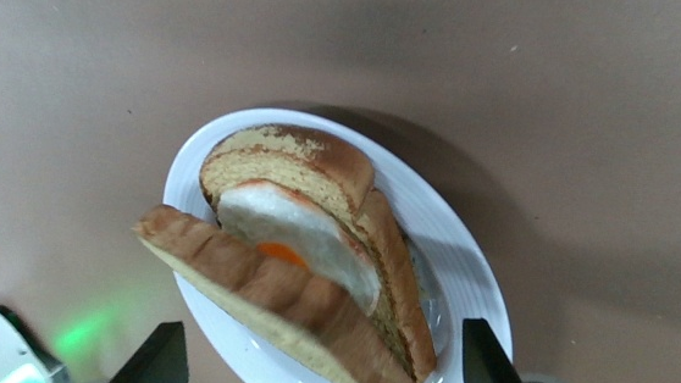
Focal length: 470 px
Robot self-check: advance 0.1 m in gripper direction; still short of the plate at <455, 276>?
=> no
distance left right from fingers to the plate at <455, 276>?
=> right: 0.054 m
